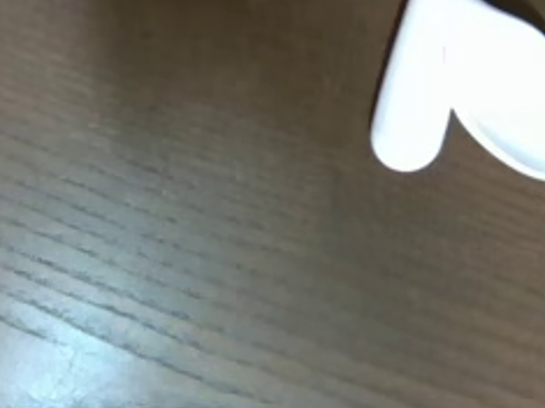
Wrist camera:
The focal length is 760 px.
Report the point-to-point distance between pixel column 114, row 128 and pixel column 274, row 253. Use centimetres.
=> 6.1 centimetres
how far apart pixel column 24, row 93 and pixel column 342, row 274
Use centimetres.
=> 10.9 centimetres
How far does pixel column 24, row 93 lie from the point of view of this shot, in centimetres?
=> 21.5 centimetres
Give me the range from the camera to pixel column 342, row 274. Use centimetres.
=> 23.5 centimetres
